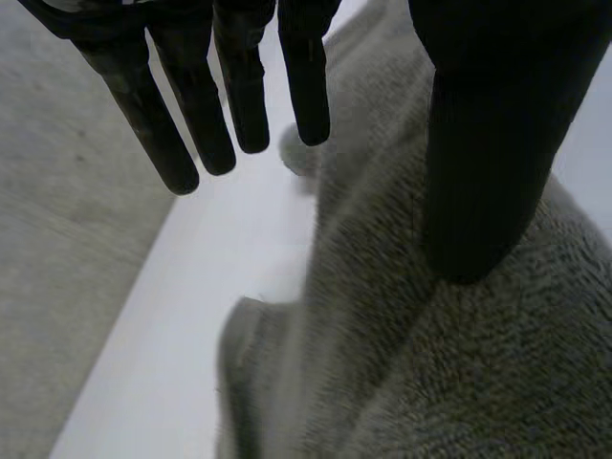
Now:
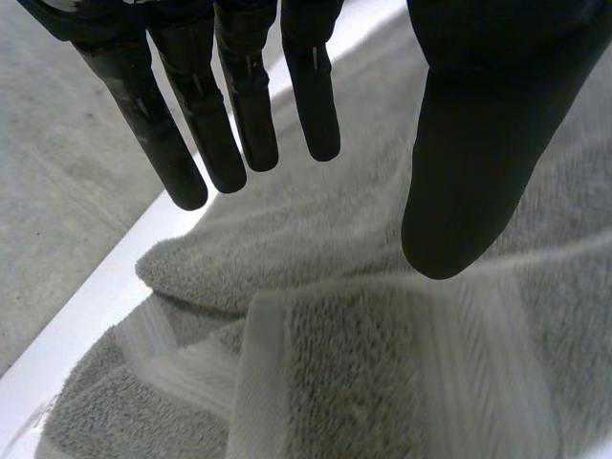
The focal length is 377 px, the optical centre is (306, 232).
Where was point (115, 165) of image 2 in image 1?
[116, 201]
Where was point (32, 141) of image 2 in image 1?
[30, 198]
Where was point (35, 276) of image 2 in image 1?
[68, 328]
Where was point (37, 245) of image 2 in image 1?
[62, 297]
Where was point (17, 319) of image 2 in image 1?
[62, 372]
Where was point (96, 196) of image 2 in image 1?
[105, 236]
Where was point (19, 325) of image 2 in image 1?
[65, 377]
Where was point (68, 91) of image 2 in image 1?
[51, 140]
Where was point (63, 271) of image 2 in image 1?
[93, 316]
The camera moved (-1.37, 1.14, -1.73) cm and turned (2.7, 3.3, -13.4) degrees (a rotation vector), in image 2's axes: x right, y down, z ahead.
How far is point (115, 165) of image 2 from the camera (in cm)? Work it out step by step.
Match in image 1: (116, 201)
Lens distortion: small
Without the rotation = (116, 201) rotated by (-2.7, -3.3, 13.4) degrees = (100, 171)
Disparity in x = 100 - 115 = -15 px
Pixels from centre = 100 - 306 = -206 px
Depth = (focal length * move right - pixels from centre * move ahead) / disparity = (377 * (-1.37) - (-206) * (-1.73)) / (-15) = (-516.49 - 356.38) / (-15) = -872.87 / (-15) = 58.2 cm
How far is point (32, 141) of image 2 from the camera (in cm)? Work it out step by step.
Match in image 1: (30, 198)
Lens distortion: small
Without the rotation = (30, 198) rotated by (-2.7, -3.3, 13.4) degrees = (12, 147)
Disparity in x = 12 - 32 = -20 px
Pixels from centre = 12 - 306 = -294 px
Depth = (focal length * move right - pixels from centre * move ahead) / disparity = (377 * (-1.37) - (-294) * (-1.73)) / (-20) = (-516.49 - 508.62) / (-20) = -1025.11 / (-20) = 51.3 cm
